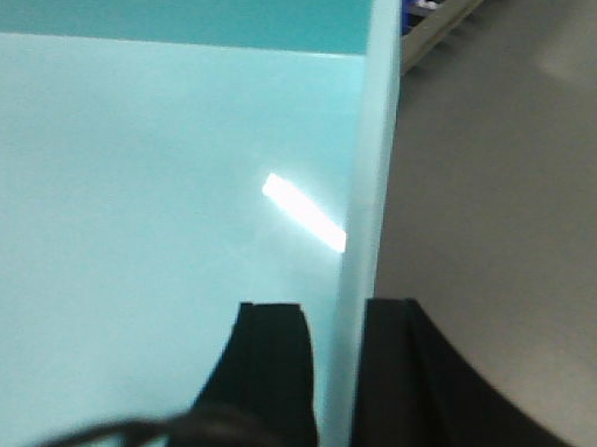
**Question:** Compute the norm of the vector from the spot at x=252, y=74 to the spot at x=394, y=65. I need it in mm.
**Answer:** Approximately 87 millimeters.

**Question:** Tell me how far into the scene the spot at x=394, y=65 sits, measured from the camera. I need it in mm.
**Answer:** Roughly 143 millimeters from the viewpoint.

**Question:** How far is the spot at x=185, y=110 located from the spot at x=36, y=301, in mm?
**Answer:** It's about 84 millimeters.

**Question:** Camera-to-spot at x=282, y=11 range, in mm?
**Answer:** 207 millimeters from the camera.

**Question:** How long would a straight line from the spot at x=282, y=11 to the spot at x=127, y=83 be, in mm?
**Answer:** The distance is about 64 millimeters.

